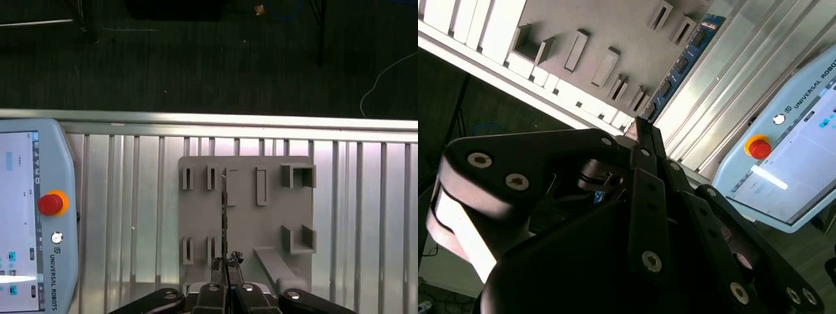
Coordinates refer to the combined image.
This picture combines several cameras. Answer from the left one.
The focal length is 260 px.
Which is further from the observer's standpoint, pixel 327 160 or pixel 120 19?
pixel 120 19

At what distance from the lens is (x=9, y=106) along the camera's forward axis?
1.204 metres

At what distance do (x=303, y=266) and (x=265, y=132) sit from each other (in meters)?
0.218

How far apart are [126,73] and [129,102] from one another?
0.135 m

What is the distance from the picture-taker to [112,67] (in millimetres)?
1213

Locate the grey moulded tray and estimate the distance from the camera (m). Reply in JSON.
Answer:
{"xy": [261, 222], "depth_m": 0.402}

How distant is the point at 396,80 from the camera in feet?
4.093

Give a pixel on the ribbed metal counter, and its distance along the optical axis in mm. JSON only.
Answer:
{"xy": [131, 195], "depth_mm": 406}

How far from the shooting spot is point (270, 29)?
4.053 feet

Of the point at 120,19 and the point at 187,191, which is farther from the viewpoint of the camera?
the point at 120,19

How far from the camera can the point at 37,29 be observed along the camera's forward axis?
1.211 meters

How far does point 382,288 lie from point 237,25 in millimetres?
1191

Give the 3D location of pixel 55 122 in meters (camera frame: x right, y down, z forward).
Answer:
(-0.222, -0.056, 0.375)

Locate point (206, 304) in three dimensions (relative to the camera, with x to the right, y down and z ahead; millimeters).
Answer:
(-1, 56, 101)

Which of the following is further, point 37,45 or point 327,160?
point 37,45

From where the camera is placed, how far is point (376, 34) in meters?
1.248

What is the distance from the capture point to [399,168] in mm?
414

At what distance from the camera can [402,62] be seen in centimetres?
124.8

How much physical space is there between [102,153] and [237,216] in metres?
0.232
